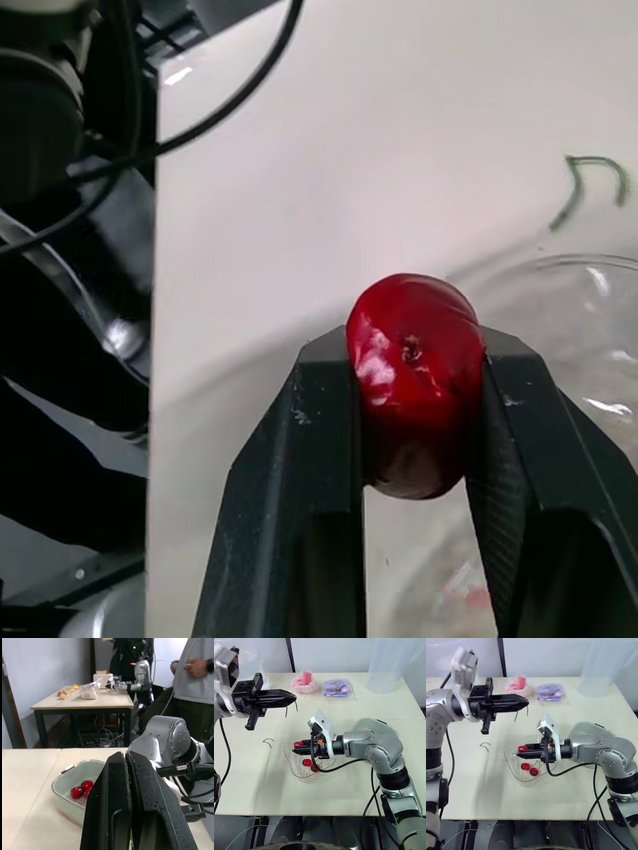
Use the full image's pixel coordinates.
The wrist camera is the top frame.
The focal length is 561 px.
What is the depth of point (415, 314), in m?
0.077
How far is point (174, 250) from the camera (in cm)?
37.1
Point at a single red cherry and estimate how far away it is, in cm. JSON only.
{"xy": [412, 377], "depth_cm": 7.2}
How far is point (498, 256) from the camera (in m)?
0.261
